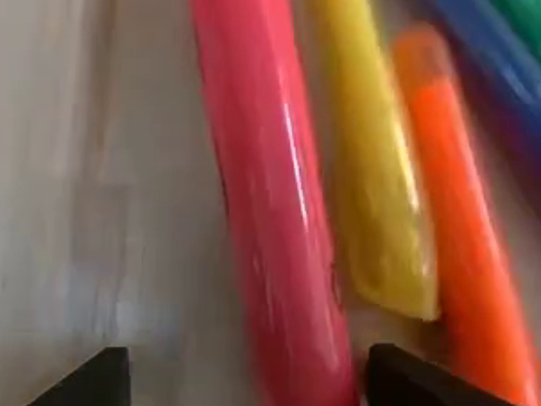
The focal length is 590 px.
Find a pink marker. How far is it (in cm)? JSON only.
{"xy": [282, 301], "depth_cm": 9.6}
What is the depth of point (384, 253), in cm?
10.2
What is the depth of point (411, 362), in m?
0.10
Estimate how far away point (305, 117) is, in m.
0.10
